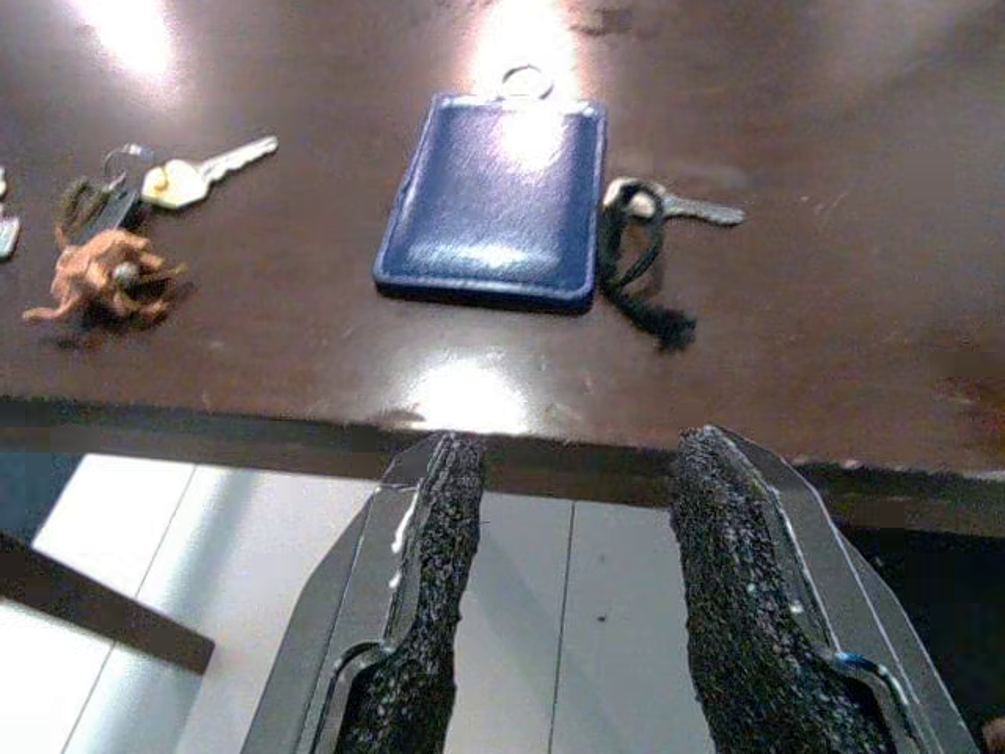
the pouch how wide ~0.069 m
What's the distance from my viewpoint to the pouch? ~0.218 m
